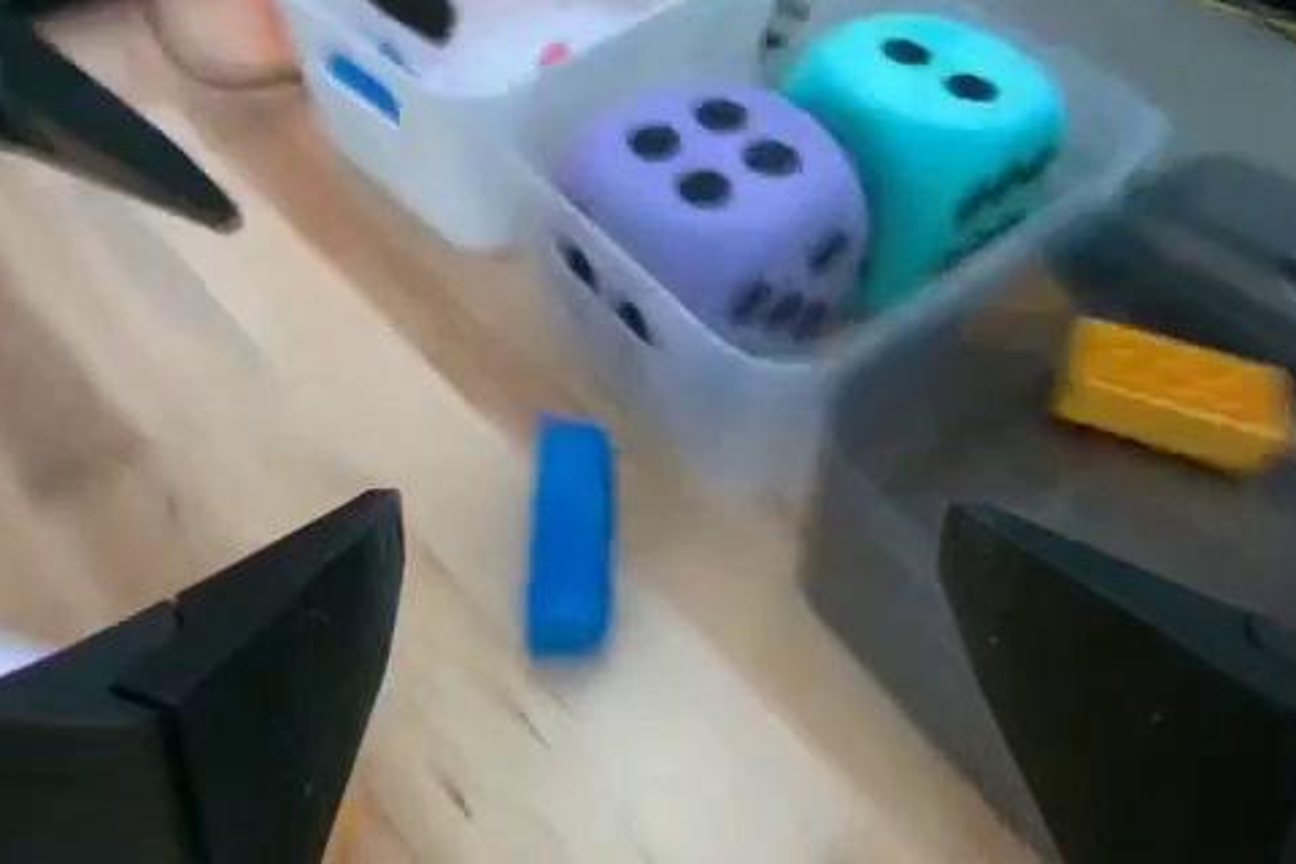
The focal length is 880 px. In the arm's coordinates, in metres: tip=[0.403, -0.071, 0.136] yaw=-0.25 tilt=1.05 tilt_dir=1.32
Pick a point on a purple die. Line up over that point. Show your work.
Purple die: pixel (722, 214)
Spot straight below the gripper: (636, 834)
Error right in the image: about 0.025 m
Error up in the image: about 0.142 m
Image right, in the arm's axes = (cos(yaw), sin(yaw)) = (cos(-0.25), sin(-0.25)) = (0.969, -0.247)
Image up, in the arm's axes = (-sin(yaw), cos(yaw)) = (0.247, 0.969)
Move = error right * image right + error up * image up = 0.025 * (0.969, -0.247) + 0.142 * (0.247, 0.969) = (0.059, 0.131) m
Target = tip + move = (0.403, -0.071) + (0.059, 0.131) = (0.462, 0.060) m
Distance to move = sqrt(0.059^2 + 0.131^2) = 0.144 m
Already lined up (within 0.02 m)? 0.144 >= 0.02, so no
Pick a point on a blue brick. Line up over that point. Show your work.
Blue brick: pixel (571, 533)
Spot straight below the gripper: (636, 834)
Error right in the image: about -0.018 m
Error up in the image: about 0.070 m
Image right, in the arm's axes = (cos(yaw), sin(yaw)) = (cos(-0.25), sin(-0.25)) = (0.969, -0.247)
Image up, in the arm's axes = (-sin(yaw), cos(yaw)) = (0.247, 0.969)
Move = error right * image right + error up * image up = -0.018 * (0.969, -0.247) + 0.070 * (0.247, 0.969) = (0.000, 0.072) m
Target = tip + move = (0.403, -0.071) + (0.000, 0.072) = (0.403, 0.001) m
Distance to move = sqrt(0.000^2 + 0.072^2) = 0.072 m
Already lined up (within 0.02 m)? 0.072 >= 0.02, so no
